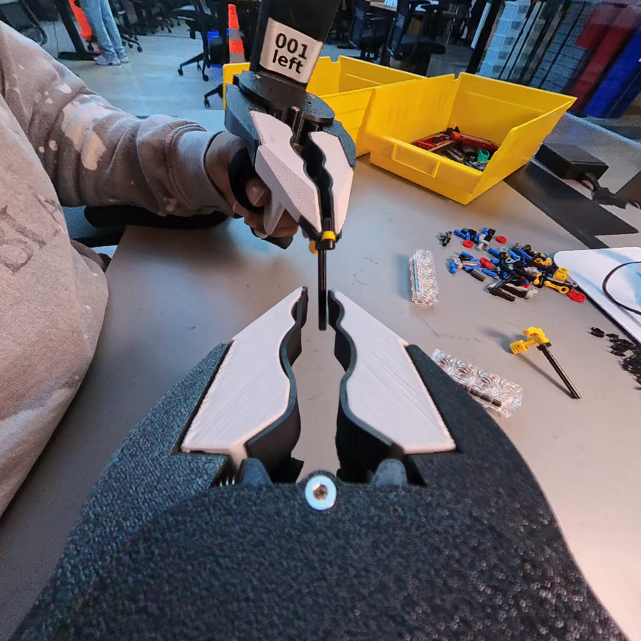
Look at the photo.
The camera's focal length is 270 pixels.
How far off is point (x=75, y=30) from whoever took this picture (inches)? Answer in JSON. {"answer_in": 122.7}
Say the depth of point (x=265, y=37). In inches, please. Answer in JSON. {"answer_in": 7.2}
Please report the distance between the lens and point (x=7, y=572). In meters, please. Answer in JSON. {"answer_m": 0.134}
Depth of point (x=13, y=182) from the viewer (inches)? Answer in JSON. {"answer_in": 6.8}
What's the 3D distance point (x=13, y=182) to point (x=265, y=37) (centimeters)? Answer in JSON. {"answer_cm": 19.2}
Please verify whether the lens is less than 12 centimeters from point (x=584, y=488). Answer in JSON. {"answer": false}
